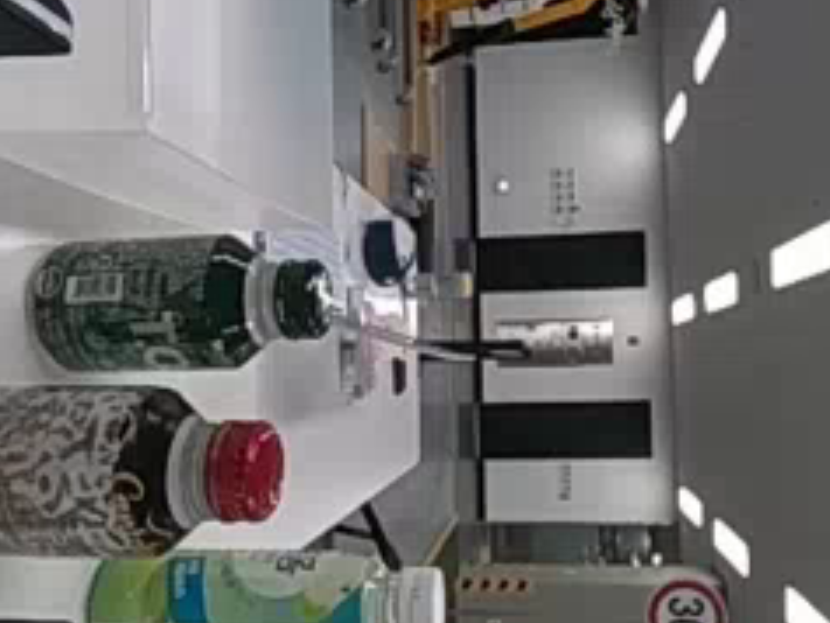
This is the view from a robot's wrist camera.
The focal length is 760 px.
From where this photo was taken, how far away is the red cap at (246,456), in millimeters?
I'd estimate 277mm.
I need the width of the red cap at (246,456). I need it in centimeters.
I'd say 2.9cm.
